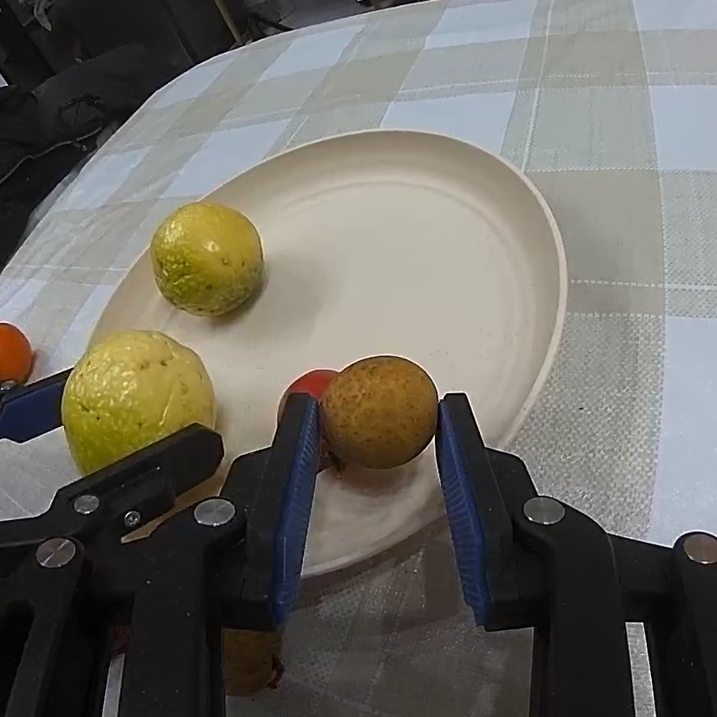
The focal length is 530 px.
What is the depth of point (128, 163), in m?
0.422
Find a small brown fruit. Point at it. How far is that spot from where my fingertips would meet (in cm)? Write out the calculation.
Where the fingertips would meet: pixel (380, 428), depth ≈ 12.9 cm
Small brown fruit: pixel (379, 412), depth ≈ 12.0 cm
Ahead = object depth - fingertip depth = 12.0 - 12.9 = -0.9 cm
Right of the fingertips ≈ 0.0 cm
Down from the fingertips ≈ -0.6 cm
Total distance = sqrt(ahead^2 + right^2 + down^2) = sqrt((-0.9)^2 + 0.0^2 + (-0.6)^2) = 1.1 cm
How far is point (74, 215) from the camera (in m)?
0.400
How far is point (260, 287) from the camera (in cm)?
24.0
